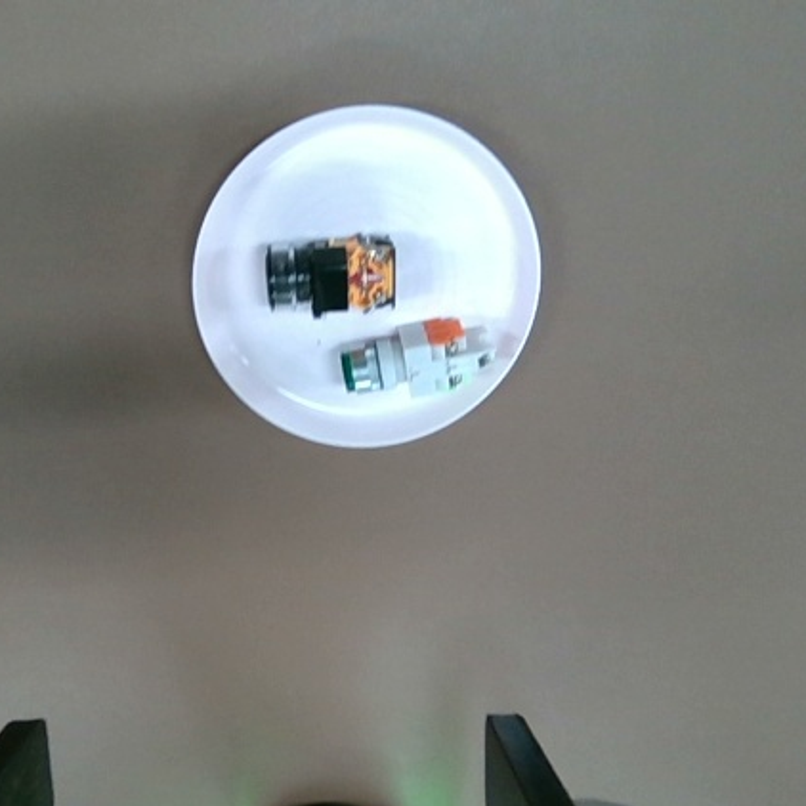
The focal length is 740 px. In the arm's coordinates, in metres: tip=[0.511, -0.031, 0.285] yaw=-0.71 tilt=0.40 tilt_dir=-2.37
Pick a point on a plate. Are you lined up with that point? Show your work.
Plate: pixel (384, 170)
Going straight down, the gripper lands at: (308, 314)
Gap right in the image ~ 0.040 m
Gap up in the image ~ 0.076 m
Image right, in the arm's axes = (cos(yaw), sin(yaw)) = (cos(-0.71), sin(-0.71)) = (0.758, -0.652)
Image up, in the arm's axes = (-sin(yaw), cos(yaw)) = (0.652, 0.758)
Move = gap right * image right + gap up * image up = 0.040 * (0.758, -0.652) + 0.076 * (0.652, 0.758) = (0.080, 0.032) m
Target = tip + move = (0.511, -0.031) + (0.080, 0.032) = (0.591, 0.001) m
Distance to move = sqrt(0.080**2 + 0.032**2) = 0.086 m
Lined up (within 0.02 m)? 0.086 >= 0.02, so no
